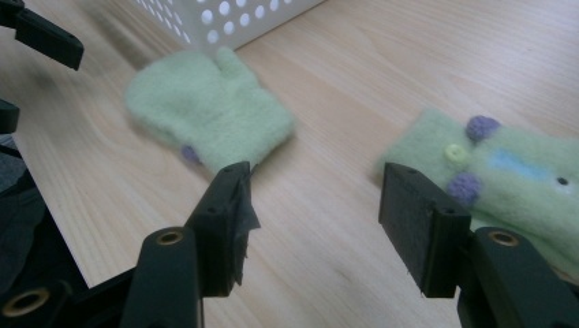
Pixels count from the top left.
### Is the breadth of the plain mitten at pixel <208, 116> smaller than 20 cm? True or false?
True.

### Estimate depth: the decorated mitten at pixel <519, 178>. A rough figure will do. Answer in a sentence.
Measured from the camera, the decorated mitten at pixel <519, 178> is 14 cm away.

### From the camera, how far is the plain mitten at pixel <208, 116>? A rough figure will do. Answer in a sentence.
The camera is separated from the plain mitten at pixel <208, 116> by 18 cm.

